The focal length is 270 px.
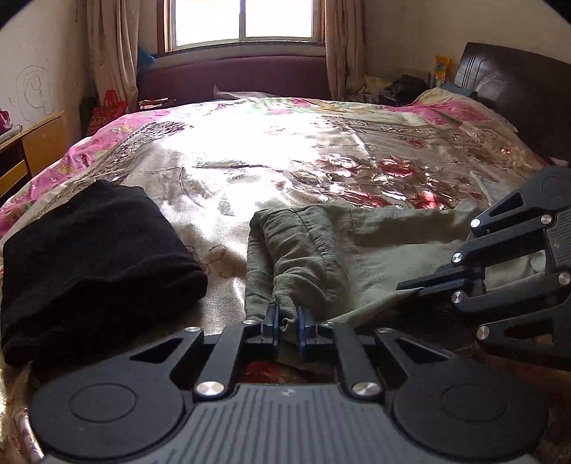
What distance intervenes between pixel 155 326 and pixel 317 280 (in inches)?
5.39

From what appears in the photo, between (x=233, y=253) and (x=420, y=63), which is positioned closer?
(x=233, y=253)

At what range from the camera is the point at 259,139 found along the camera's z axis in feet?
1.941

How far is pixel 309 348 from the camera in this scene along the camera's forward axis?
10.0cm

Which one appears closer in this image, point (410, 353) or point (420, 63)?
point (410, 353)

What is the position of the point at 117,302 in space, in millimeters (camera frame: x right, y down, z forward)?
(-143, 46, 188)

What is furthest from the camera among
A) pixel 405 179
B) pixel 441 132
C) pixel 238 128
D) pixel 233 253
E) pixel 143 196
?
pixel 441 132

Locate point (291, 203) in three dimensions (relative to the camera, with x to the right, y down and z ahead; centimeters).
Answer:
(0.4, -5.5, 32.9)

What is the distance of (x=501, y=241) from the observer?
104mm

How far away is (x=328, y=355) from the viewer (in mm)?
98

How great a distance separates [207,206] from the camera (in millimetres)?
330

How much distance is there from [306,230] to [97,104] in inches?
100.21

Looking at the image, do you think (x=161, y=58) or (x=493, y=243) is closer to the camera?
(x=493, y=243)

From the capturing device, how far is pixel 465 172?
535 millimetres

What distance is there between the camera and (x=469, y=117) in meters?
0.833

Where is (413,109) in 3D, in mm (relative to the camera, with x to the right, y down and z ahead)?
(588, -653, 1038)

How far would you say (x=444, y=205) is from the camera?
375mm

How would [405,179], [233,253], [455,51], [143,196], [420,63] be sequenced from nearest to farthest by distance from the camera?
[233,253] → [143,196] → [405,179] → [455,51] → [420,63]

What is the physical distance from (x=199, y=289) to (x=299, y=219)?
106mm

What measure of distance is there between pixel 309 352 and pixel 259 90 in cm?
226.9

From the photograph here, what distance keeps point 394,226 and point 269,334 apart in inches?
7.21

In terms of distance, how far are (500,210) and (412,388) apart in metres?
0.126

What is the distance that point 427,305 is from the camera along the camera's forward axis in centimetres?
14.3
